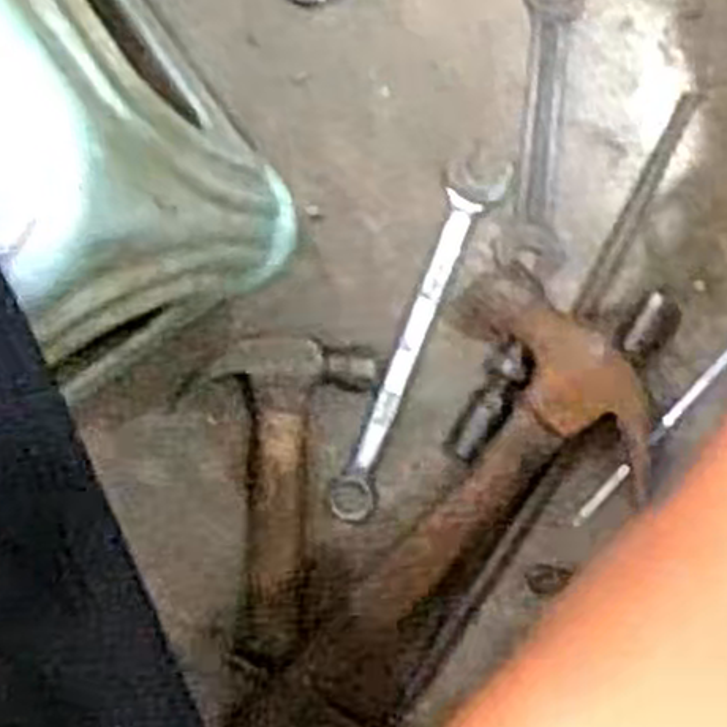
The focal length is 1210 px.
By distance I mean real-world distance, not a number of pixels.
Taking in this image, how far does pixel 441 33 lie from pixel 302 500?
0.261 meters

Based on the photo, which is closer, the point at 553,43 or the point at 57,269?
the point at 57,269

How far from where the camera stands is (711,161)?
65.2 centimetres

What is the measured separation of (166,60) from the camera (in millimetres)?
590

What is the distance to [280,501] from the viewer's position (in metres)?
0.658

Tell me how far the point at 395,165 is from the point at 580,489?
203 millimetres

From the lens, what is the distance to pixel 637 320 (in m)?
0.644

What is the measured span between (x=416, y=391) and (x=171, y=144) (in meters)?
0.216

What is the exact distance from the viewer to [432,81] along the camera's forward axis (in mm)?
653

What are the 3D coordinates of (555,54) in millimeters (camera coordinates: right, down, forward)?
(102, -164, 646)

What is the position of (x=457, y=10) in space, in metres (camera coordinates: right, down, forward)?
(0.050, -0.187, 0.647)

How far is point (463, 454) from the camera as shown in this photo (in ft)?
2.161

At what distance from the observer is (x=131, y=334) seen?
60.1 cm

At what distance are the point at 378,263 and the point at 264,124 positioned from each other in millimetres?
97

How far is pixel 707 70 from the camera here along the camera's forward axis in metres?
0.645

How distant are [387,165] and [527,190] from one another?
0.076 meters

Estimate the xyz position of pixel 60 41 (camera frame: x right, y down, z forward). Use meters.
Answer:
(-0.115, -0.122, 0.463)

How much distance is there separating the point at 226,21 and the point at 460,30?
124 mm

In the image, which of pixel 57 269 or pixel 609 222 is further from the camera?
pixel 609 222

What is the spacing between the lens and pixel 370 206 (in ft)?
2.159
